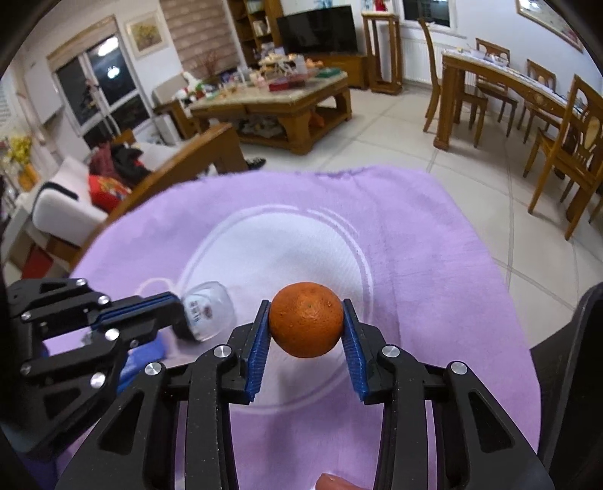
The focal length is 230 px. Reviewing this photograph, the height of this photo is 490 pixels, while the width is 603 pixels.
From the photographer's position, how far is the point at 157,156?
124.4 cm

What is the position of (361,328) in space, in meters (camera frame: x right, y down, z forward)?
(0.024, 0.032, 0.092)

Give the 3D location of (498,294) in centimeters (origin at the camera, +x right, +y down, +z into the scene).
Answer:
(12.6, 2.7, 11.0)

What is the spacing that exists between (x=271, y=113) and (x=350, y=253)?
1518 millimetres

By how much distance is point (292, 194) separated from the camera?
0.633ft

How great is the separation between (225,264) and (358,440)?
0.14 metres

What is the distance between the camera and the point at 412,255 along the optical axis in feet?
0.46

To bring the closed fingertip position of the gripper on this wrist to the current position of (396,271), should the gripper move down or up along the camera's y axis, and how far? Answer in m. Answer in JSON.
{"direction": "up", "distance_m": 0.025}

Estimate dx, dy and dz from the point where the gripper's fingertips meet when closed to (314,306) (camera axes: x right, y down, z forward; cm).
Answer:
(0.4, -1.4, -3.2)

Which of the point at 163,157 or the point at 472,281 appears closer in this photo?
the point at 472,281

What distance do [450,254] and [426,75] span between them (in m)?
3.21

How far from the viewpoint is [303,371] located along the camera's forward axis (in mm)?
111

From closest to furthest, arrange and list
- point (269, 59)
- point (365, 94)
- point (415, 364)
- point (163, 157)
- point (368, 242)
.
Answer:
point (415, 364)
point (368, 242)
point (163, 157)
point (269, 59)
point (365, 94)

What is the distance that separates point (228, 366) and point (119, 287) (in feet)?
0.60

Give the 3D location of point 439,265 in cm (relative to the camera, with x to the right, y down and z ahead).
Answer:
(8.8, 0.9, 13.1)

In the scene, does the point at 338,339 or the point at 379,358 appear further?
the point at 338,339

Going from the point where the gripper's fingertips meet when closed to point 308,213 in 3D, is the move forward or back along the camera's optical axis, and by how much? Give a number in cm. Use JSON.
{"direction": "forward", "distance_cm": 4.7}

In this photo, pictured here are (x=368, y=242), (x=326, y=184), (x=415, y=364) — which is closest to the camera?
(x=415, y=364)

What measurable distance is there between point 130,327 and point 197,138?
2.907 feet

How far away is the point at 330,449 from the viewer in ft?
0.27

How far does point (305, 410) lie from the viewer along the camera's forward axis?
0.10 meters

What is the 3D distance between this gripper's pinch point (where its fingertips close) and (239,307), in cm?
4.2

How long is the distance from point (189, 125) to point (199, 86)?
0.70 meters

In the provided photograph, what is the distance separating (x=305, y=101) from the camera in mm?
1278

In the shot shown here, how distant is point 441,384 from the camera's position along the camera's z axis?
0.201 ft

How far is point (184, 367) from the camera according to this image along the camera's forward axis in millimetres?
71
